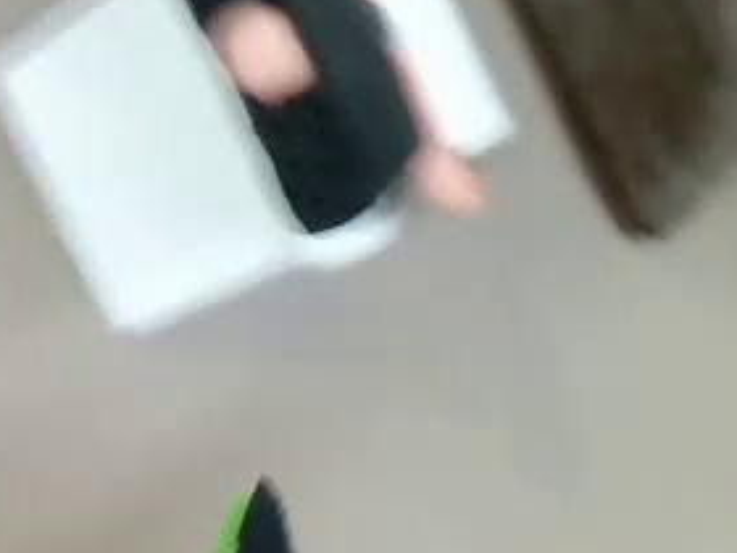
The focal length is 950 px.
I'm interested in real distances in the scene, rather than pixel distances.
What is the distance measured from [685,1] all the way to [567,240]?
0.14 m

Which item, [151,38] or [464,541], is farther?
[464,541]

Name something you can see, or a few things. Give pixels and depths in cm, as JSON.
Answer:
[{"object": "roller", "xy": [301, 48], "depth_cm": 19.2}]

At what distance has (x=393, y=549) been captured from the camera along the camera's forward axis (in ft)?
1.20

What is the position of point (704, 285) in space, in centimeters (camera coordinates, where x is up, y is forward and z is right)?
(-0.6, 43.4, 15.8)

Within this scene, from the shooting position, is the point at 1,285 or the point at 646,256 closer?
the point at 1,285

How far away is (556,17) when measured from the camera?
0.38 metres

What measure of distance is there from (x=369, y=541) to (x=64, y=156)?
18.1 cm

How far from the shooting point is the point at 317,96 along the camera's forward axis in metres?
0.19

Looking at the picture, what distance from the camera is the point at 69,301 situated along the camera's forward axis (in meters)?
0.32

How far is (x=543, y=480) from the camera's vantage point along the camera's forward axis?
39.3 cm

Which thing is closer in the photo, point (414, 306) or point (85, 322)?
point (85, 322)

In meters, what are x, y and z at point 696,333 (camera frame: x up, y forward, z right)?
(-0.028, 0.431, 0.153)

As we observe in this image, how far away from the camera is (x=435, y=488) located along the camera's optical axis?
0.37 m

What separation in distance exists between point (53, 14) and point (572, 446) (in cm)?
27.0

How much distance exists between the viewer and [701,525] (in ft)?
1.41

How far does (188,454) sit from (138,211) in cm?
8.9

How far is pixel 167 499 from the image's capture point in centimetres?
33.0
